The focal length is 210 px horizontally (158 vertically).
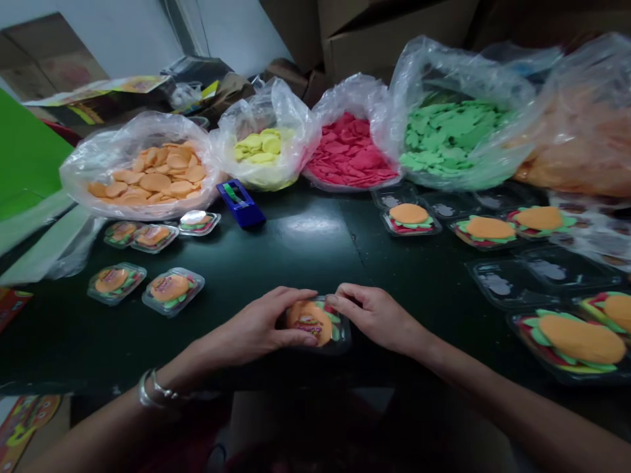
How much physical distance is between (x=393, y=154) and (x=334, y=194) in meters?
0.173

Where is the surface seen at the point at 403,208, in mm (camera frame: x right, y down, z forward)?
(158, -70, 420)

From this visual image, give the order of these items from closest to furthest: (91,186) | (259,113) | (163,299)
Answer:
(163,299) → (91,186) → (259,113)

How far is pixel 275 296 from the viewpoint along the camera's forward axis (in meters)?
0.246

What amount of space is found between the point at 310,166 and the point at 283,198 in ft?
0.400

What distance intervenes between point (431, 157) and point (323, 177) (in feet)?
0.760

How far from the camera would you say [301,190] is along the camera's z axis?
53.8cm

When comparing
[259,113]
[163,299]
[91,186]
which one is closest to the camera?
[163,299]

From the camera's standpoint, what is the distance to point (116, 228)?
1.253 ft

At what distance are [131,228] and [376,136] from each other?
623 mm

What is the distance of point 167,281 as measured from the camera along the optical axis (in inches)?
11.44

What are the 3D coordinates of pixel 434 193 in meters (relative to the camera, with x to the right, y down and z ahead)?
(0.238, -0.118, 0.476)

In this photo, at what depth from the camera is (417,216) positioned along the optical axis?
40.7 cm

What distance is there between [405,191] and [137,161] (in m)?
0.735

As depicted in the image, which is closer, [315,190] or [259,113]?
[315,190]

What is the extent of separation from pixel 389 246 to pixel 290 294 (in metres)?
0.228

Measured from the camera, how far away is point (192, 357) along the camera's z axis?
17.9cm

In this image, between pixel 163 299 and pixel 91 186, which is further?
pixel 91 186

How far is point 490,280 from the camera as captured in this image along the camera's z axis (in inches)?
13.89

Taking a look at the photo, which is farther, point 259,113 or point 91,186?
point 259,113

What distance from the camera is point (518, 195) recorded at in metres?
0.489

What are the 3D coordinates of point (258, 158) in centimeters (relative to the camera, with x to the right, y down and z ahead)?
(-16.3, -29.3, 56.0)

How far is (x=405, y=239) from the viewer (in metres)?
0.405
